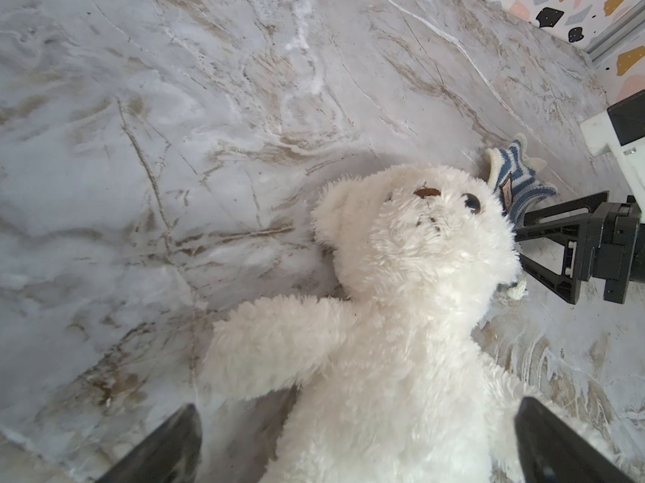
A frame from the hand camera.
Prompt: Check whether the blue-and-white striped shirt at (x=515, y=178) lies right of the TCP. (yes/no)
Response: Yes

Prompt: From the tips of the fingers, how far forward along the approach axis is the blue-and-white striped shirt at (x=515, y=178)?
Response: 0.307 m forward.

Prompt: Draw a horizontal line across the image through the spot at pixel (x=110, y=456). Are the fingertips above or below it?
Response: Above.

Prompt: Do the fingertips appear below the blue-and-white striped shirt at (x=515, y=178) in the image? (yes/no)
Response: Yes.

